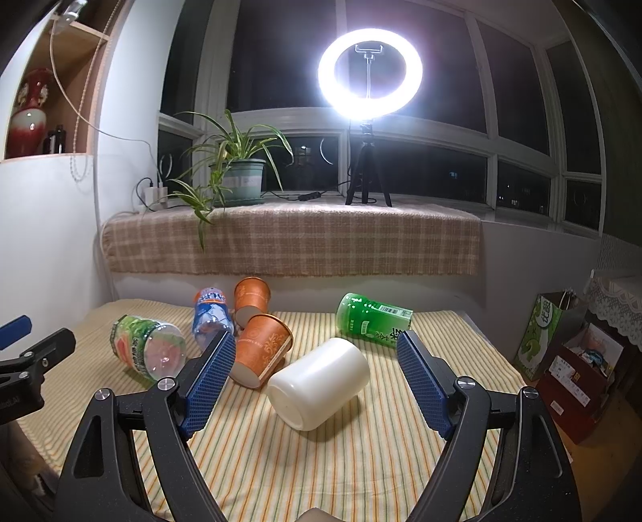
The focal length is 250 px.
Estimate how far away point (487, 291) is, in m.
0.508
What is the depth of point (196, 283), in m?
0.507
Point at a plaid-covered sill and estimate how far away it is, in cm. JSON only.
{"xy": [289, 237], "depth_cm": 46.8}
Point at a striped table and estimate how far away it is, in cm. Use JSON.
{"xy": [321, 462], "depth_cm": 18.3}
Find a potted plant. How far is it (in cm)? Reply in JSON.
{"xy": [237, 181], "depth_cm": 55.5}
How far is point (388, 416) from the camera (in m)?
0.236
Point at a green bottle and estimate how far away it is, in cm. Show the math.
Pixel: (373, 319)
Endpoints: (367, 340), (378, 302)
Size in the image = √((378 − 367)² + (340 − 302)²) = 40 px
Physical size ≈ 6.3 cm
Distance = focal length × physical size ÷ size in the image = 250 × 6.3 ÷ 40 = 39.4 cm
